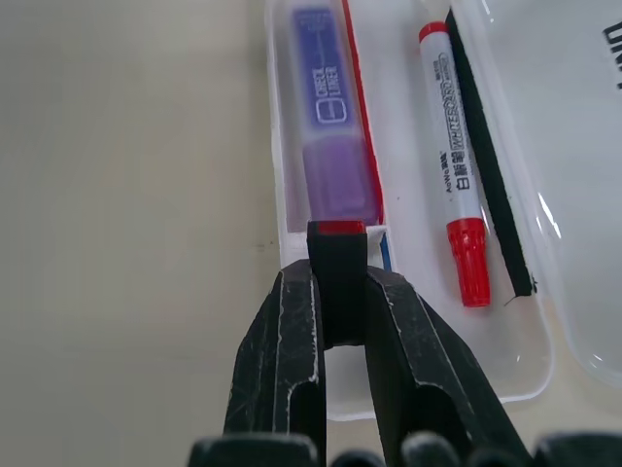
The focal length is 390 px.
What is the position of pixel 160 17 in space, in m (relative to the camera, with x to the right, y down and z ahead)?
(-0.073, -0.108, 0.189)

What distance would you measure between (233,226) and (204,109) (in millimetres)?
58

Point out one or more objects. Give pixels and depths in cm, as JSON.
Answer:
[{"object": "black strip", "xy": [491, 186], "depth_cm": 15.1}]

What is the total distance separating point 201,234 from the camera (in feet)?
0.502

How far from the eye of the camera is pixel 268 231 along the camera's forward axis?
0.508 feet

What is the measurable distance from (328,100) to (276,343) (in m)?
0.119

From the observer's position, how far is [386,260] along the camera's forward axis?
0.467 ft

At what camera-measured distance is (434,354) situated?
64 millimetres

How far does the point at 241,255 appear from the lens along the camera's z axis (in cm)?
15.1

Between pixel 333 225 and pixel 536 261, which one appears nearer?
pixel 333 225

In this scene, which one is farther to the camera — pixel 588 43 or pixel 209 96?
pixel 209 96

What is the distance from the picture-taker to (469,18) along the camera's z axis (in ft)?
0.582

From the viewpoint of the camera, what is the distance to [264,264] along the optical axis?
0.150 meters

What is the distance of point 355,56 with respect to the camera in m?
0.165

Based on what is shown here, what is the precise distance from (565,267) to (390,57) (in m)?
0.118

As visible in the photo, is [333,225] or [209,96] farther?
[209,96]

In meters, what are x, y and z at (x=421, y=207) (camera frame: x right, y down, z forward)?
(0.046, -0.010, 0.155)

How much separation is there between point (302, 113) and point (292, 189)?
0.108 feet
